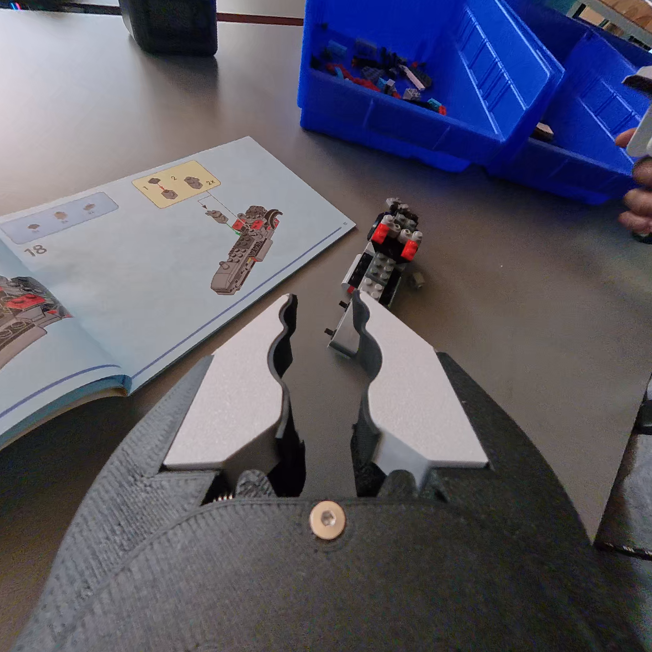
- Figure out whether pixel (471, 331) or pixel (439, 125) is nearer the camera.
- Pixel (471, 331).
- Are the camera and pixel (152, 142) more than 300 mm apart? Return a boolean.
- False
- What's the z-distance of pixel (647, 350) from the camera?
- 276 mm.
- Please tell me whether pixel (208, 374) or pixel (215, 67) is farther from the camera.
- Pixel (215, 67).
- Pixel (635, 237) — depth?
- 329 mm.
